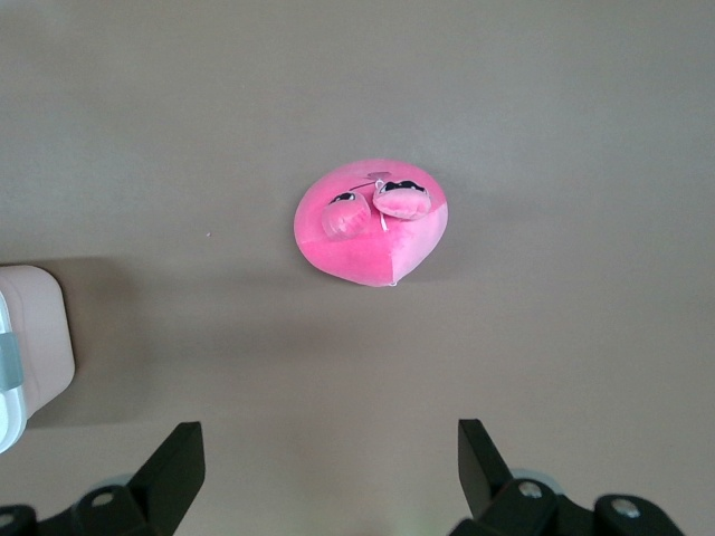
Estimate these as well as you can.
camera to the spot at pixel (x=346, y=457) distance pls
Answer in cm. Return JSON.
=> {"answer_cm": 66.1}
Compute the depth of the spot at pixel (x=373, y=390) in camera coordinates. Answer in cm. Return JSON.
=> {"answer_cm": 64.3}
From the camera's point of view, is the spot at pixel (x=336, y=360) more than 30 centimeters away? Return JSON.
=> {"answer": true}
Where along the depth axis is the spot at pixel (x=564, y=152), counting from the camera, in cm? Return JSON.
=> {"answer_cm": 58.4}
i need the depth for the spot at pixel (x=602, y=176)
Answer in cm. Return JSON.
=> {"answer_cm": 58.8}
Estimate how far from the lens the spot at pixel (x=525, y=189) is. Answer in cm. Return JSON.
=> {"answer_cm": 59.3}
